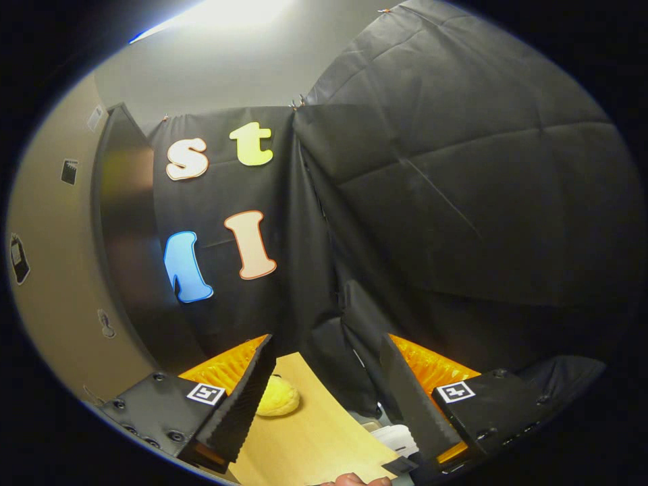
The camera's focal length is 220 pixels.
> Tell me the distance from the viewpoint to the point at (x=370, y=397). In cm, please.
65.9 centimetres
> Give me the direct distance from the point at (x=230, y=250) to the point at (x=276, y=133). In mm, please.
592 millimetres
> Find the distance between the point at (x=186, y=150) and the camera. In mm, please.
613 millimetres
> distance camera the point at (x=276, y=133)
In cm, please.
80.5 centimetres
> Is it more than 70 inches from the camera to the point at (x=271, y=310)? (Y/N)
N
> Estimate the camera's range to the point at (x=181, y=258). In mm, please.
582 millimetres
